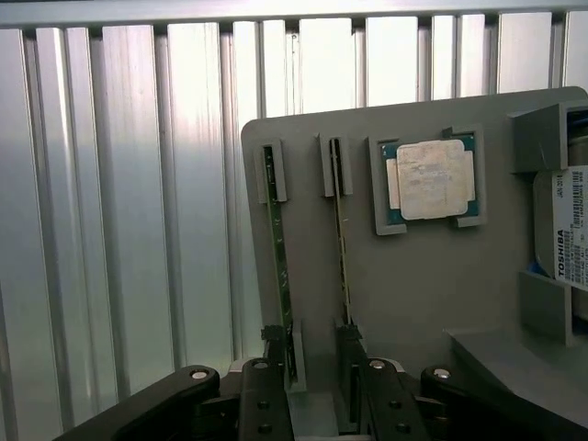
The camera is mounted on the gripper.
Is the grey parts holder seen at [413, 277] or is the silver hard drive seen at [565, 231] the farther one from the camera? the grey parts holder
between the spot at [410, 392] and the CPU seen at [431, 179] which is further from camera the CPU seen at [431, 179]
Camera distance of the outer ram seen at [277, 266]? about 20.3 cm
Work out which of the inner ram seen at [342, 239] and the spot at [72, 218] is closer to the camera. the inner ram seen at [342, 239]
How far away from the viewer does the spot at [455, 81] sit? about 21.9 cm
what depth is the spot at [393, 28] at about 21.7 cm
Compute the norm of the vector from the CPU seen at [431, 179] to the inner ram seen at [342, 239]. about 6.1 cm
